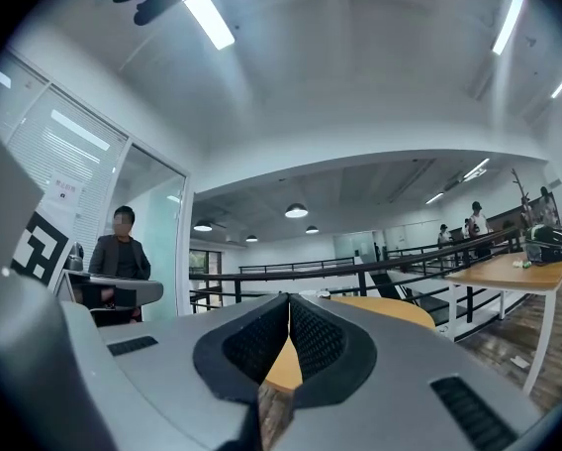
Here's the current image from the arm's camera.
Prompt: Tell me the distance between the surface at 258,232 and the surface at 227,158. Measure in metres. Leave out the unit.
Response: 5.09

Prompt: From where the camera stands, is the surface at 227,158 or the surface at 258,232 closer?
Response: surface at 227,158

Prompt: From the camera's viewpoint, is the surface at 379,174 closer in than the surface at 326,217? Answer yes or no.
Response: yes

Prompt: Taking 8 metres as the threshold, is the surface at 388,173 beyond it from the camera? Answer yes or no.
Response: no

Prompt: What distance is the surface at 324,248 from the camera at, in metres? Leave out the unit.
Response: 6.26

